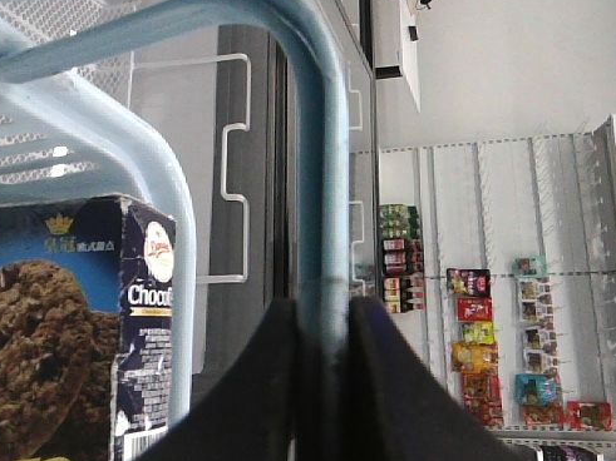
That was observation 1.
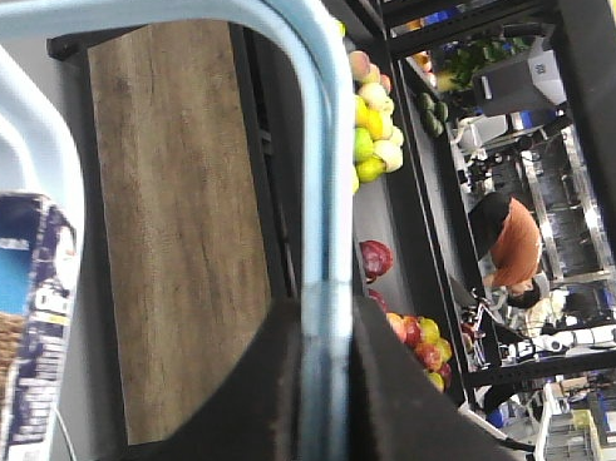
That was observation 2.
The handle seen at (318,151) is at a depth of 112 millimeters.
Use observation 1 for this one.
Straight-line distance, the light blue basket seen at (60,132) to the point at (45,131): 6 millimeters.
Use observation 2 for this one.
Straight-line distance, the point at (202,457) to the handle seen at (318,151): 59 millimeters.
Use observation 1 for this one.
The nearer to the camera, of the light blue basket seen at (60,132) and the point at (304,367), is the point at (304,367).
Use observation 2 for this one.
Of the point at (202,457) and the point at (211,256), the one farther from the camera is the point at (211,256).
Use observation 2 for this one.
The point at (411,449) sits 73 millimeters from the camera.
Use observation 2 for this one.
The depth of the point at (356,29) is 1782 millimeters.
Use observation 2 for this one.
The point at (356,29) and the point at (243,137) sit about 644 millimeters from each other.
